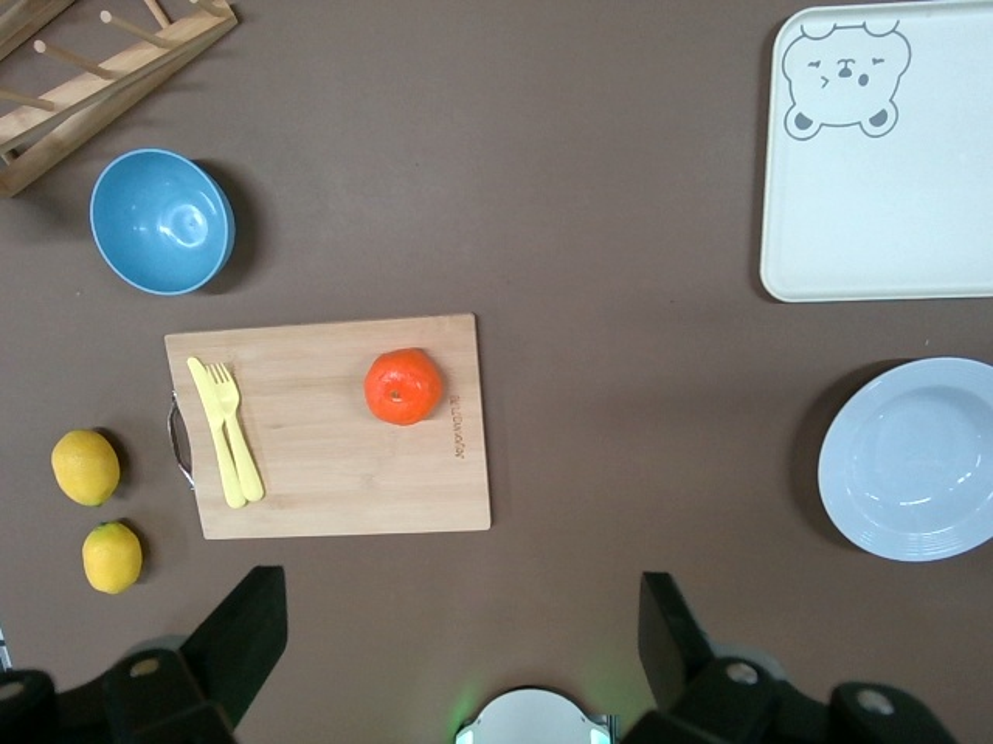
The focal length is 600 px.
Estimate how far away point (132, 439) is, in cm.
67.5
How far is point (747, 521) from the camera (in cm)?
66.5
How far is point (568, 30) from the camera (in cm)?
56.2
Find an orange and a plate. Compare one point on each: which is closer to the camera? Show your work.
Orange: pixel (405, 386), depth ~ 57.6 cm
Plate: pixel (905, 473), depth ~ 63.6 cm
Compare the depths: 57.6 < 63.6
Closer: orange
